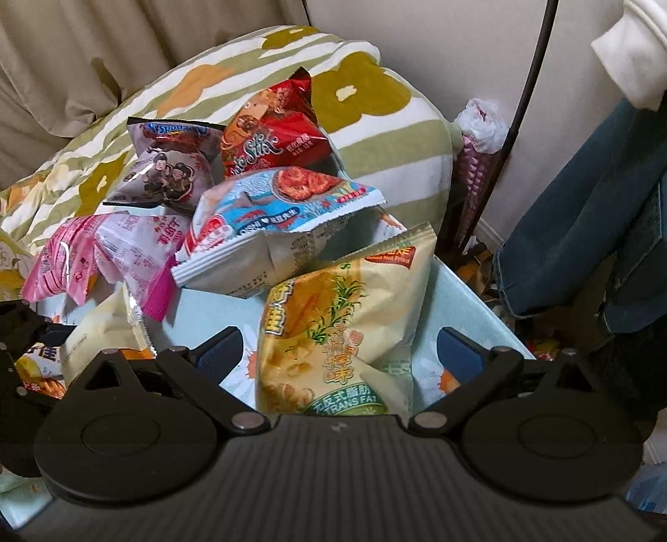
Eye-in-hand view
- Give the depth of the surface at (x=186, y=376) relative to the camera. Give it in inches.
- 2.8 inches.
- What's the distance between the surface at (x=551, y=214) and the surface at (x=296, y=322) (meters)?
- 0.355 meters.
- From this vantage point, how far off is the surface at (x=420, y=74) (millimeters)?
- 779 millimeters.
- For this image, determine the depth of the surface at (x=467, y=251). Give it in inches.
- 37.2 inches.
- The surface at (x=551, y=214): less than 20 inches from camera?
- Yes.
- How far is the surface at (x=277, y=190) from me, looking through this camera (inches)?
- 6.4 inches.
